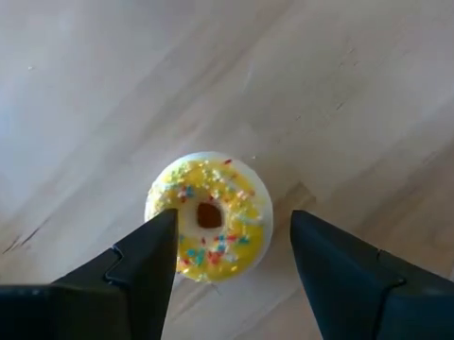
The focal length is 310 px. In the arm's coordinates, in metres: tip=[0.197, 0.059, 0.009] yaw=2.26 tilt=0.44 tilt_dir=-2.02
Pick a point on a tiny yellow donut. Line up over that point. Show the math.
Tiny yellow donut: at (210, 217)
Spot straight below the gripper: (240, 225)
Gap right in the picture ≈ -0.010 m
Gap up in the picture ≈ 0.003 m
Picture right, in the arm's axes = (cos(yaw), sin(yaw)) = (cos(2.26), sin(2.26)) = (-0.636, 0.772)
Picture up, in the arm's axes = (-sin(yaw), cos(yaw)) = (-0.772, -0.636)
Move = gap right * picture right + gap up * picture up = -0.010 * (-0.636, 0.772) + 0.003 * (-0.772, -0.636) = (0.004, -0.010) m
Goal = tip + move = (0.197, 0.059) + (0.004, -0.010) = (0.201, 0.049) m
Length of the move = sqrt(0.004^2 + (-0.010)^2) = 0.011 m
Lined up before the move (within 0.02 m)? 0.011 < 0.02, so yes
